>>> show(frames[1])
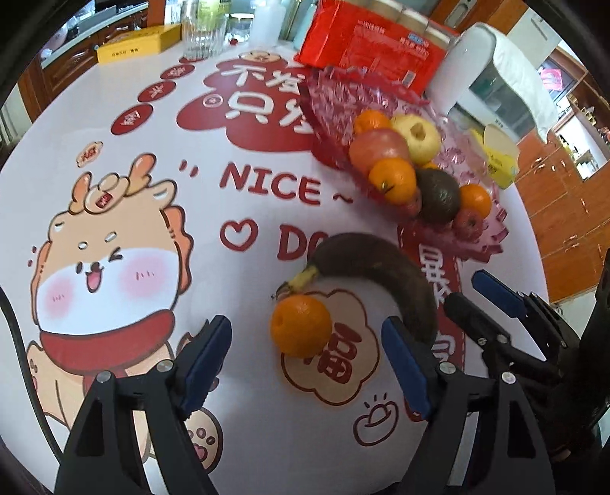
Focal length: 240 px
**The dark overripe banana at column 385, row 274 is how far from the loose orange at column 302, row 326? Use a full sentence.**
distance from the loose orange at column 302, row 326 to the dark overripe banana at column 385, row 274 is roughly 8.3 cm

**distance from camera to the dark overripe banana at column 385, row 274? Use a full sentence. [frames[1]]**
Looking through the camera, the dark overripe banana at column 385, row 274 is about 17.5 cm away.

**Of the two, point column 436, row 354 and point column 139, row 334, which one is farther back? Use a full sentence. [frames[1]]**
Seen from the camera, of point column 436, row 354 and point column 139, row 334 the further one is point column 436, row 354.

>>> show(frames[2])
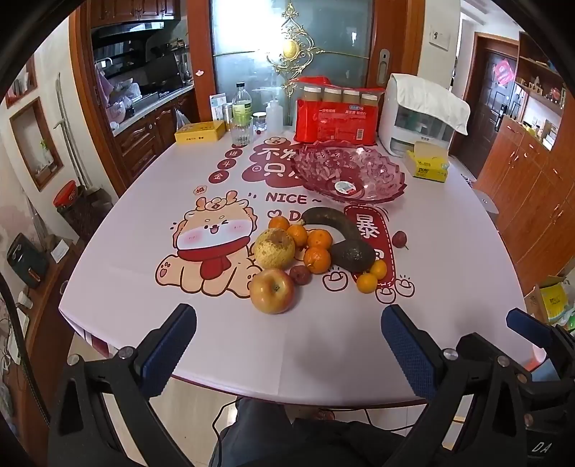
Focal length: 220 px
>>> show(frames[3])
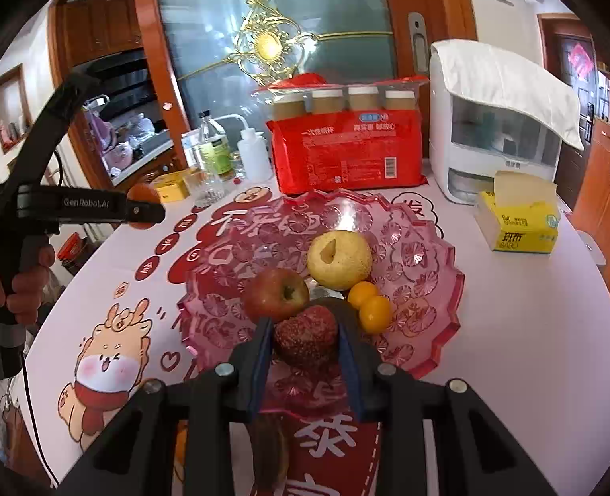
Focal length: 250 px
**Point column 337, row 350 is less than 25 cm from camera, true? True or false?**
true

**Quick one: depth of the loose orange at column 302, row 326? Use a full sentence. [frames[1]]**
The loose orange at column 302, row 326 is at a depth of 13.1 cm.

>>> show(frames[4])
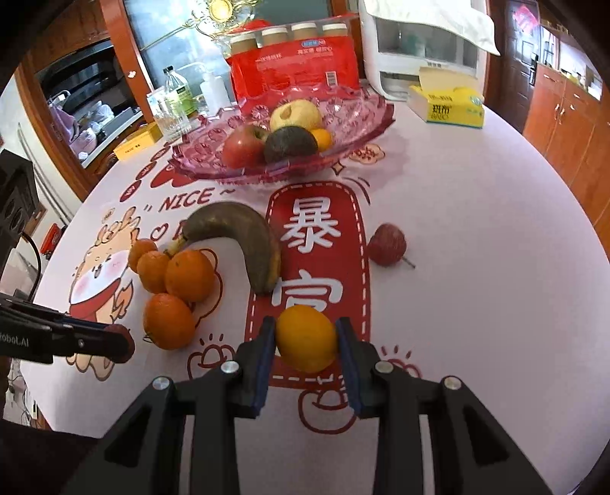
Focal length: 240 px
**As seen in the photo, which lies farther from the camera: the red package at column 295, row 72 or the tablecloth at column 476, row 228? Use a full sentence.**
Between the red package at column 295, row 72 and the tablecloth at column 476, row 228, the more distant from the lens is the red package.

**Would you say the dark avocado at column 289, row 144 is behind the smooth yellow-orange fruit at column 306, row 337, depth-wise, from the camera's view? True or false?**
true

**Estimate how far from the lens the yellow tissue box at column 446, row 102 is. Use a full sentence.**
Relative to the camera, the yellow tissue box at column 446, row 102 sits at a depth of 27.7 cm.

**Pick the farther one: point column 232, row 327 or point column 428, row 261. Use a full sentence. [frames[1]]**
Of point column 232, row 327 and point column 428, row 261, the one with the larger depth is point column 428, row 261.

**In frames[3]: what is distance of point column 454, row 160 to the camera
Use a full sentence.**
Measured from the camera, point column 454, row 160 is 32.0 cm away.

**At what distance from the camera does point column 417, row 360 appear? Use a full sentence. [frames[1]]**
Measured from the camera, point column 417, row 360 is 7.7 cm away.

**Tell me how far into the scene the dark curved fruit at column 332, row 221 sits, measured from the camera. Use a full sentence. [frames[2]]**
The range from the camera to the dark curved fruit at column 332, row 221 is 42.4 cm.

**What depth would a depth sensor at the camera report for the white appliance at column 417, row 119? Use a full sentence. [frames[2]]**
The estimated depth of the white appliance at column 417, row 119 from the camera is 53.8 cm.

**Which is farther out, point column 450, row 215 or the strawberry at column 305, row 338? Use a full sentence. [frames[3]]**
Between the strawberry at column 305, row 338 and point column 450, row 215, the one that lies farther from the camera is point column 450, row 215.

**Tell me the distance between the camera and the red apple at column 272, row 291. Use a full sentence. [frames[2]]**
From where the picture was taken, the red apple at column 272, row 291 is about 29.6 cm away.

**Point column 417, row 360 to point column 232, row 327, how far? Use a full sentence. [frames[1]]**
distance from point column 417, row 360 to point column 232, row 327 is roughly 11.9 cm

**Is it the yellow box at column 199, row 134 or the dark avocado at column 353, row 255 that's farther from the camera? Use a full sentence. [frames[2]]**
Of the yellow box at column 199, row 134 and the dark avocado at column 353, row 255, the more remote from the camera is the yellow box.

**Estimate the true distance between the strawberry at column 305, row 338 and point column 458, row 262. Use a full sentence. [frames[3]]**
Measured point to point, the strawberry at column 305, row 338 and point column 458, row 262 are 27.5 cm apart.

